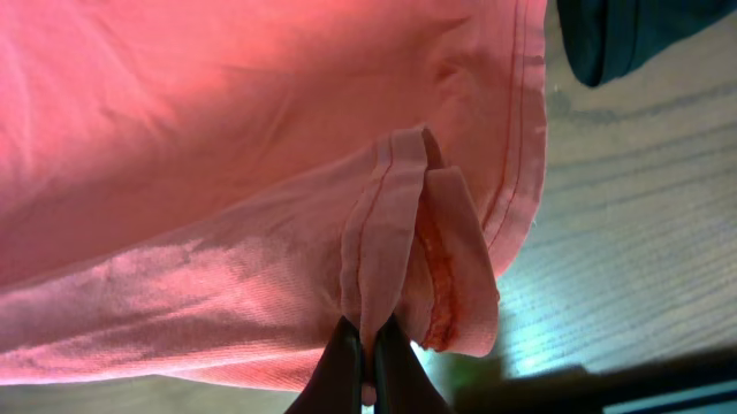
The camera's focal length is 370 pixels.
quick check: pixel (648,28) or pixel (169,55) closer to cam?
Pixel (648,28).
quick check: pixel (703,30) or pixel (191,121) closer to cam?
Pixel (703,30).
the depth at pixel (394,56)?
251 millimeters.
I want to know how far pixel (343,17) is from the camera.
248 millimeters.
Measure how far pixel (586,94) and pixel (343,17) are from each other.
165 millimeters.
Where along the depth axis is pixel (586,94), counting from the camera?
237 millimeters.
